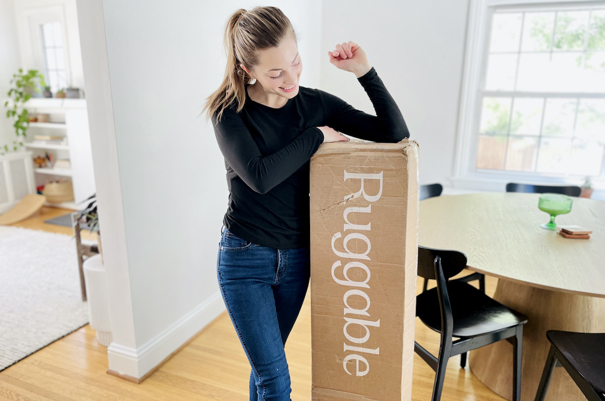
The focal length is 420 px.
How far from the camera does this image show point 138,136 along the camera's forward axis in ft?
6.69

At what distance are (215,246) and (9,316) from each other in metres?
1.41

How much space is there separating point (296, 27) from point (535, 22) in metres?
2.07

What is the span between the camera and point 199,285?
262cm

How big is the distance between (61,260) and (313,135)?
3.36 meters

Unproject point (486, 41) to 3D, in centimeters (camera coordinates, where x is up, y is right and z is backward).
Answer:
(142, 165, -378)

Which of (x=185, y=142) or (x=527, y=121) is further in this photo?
(x=527, y=121)

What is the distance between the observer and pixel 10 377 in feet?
7.05

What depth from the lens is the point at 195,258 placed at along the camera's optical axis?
2.56 meters

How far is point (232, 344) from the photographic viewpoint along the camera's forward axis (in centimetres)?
248

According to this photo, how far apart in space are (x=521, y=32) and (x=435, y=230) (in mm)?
2666

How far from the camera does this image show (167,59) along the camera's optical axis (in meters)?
2.18

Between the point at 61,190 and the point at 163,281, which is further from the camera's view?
the point at 61,190

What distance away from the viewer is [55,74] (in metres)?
5.26

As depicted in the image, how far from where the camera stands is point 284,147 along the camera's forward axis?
3.76ft

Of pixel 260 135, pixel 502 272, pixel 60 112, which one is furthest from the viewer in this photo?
pixel 60 112

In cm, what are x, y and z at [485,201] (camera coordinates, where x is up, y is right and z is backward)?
(0, 113, -262)

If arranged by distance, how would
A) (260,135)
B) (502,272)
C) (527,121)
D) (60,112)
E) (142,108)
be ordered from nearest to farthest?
(260,135) < (502,272) < (142,108) < (527,121) < (60,112)

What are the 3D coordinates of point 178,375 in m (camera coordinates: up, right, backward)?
(-0.91, -0.64, -2.20)

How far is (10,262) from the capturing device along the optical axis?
3572mm

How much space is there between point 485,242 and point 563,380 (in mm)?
707

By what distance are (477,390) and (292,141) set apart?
5.66 ft

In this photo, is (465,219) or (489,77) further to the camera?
(489,77)
